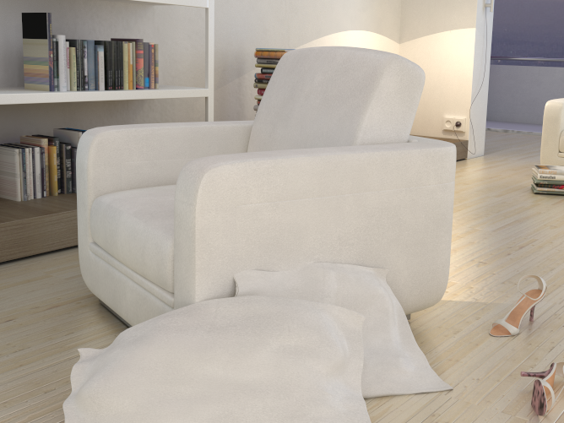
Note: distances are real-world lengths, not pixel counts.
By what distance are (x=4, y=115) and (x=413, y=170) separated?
230 centimetres

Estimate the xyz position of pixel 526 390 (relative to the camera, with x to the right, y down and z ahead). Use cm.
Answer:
(63, 46, 190)

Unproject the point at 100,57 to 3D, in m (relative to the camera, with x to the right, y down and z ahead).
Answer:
(-0.84, -0.71, 3.52)

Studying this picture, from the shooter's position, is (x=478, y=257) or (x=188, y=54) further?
(x=188, y=54)

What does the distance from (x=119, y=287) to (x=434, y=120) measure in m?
4.57

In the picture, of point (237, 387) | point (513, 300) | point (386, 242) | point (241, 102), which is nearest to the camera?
point (237, 387)

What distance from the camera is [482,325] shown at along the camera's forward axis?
2.35 m

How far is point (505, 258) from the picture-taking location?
314 cm

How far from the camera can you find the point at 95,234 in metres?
2.40

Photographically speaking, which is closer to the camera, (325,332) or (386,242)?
(325,332)

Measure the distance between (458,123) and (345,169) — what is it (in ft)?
14.5

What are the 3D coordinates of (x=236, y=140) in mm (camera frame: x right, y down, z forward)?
(-160, -253, 2682)

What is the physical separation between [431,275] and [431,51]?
4.39 m

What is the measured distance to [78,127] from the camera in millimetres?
3988

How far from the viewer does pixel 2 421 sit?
1744mm

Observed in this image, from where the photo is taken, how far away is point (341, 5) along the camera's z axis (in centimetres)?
568

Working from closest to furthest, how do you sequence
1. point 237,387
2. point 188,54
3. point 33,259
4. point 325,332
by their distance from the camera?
point 237,387, point 325,332, point 33,259, point 188,54

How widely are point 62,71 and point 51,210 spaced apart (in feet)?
2.15

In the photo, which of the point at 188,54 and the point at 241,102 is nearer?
the point at 188,54

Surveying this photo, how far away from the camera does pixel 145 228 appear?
206 cm

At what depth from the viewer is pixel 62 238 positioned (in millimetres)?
3146

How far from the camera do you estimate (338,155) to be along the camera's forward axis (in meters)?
1.97

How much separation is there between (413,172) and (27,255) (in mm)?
1670
